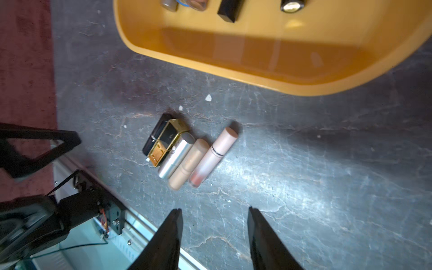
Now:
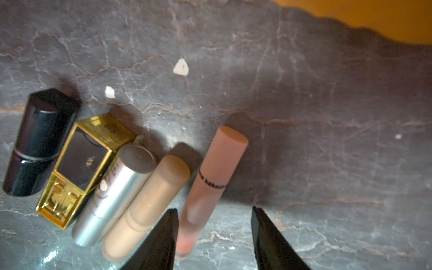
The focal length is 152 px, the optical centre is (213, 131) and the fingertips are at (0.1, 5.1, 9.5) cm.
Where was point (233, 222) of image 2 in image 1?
[229, 182]
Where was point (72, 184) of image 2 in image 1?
[162, 145]
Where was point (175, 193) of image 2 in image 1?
[201, 156]
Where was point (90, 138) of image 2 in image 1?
[172, 126]
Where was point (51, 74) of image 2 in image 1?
[162, 100]
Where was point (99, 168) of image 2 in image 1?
[173, 139]
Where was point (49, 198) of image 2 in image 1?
[153, 151]
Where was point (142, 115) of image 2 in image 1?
[191, 118]
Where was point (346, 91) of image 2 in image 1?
[283, 109]
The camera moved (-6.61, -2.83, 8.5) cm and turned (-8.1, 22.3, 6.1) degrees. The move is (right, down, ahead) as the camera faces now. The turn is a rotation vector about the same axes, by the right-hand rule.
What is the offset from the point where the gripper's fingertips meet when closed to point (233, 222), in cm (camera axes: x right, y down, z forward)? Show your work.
Match in image 1: (229, 182)
Lens distortion: small
Corrected for the turn = (229, 182) rotated by (8.1, -22.3, -6.1) degrees = (173, 161)
Shift in y = 161 - 222 = -61 px
Pixels from centre = 161 - 131 = 30 px
Depth = (focal length * move down - pixels from centre * move ahead) / shift = (152 * (-2.83) - 30 * 8.5) / (-61) = (-430.16 - 255) / (-61) = -685.16 / (-61) = 11.2 cm
Right of the camera ≈ 1.5 cm
Down from the camera ≈ 6.2 cm
From the fingertips = (right, down, depth) - fingertips = (1.5, 6.2, 11.2) - (0.1, 5.1, 9.5) = (1.4, 1.1, 1.7) cm
If I closed now, would that point be between the fingertips? maybe
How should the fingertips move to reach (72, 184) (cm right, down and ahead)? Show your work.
Match in image 1: (162, 145)
Lens distortion: small
Corrected for the turn = (162, 145) rotated by (8.1, -22.3, -6.1) degrees = (84, 134)
Shift in y = 134 - 184 = -50 px
Pixels from centre = 134 - 131 = 3 px
Depth = (focal length * move down - pixels from centre * move ahead) / shift = (152 * (-2.83) - 3 * 8.5) / (-50) = (-430.16 - 25.5) / (-50) = -455.66 / (-50) = 9.1 cm
Right of the camera ≈ -8.5 cm
Down from the camera ≈ 3.0 cm
From the fingertips = (right, down, depth) - fingertips = (-8.5, 3.0, 9.1) - (0.1, 5.1, 9.5) = (-8.6, -2.1, -0.4) cm
If I closed now, would that point be between the fingertips? no
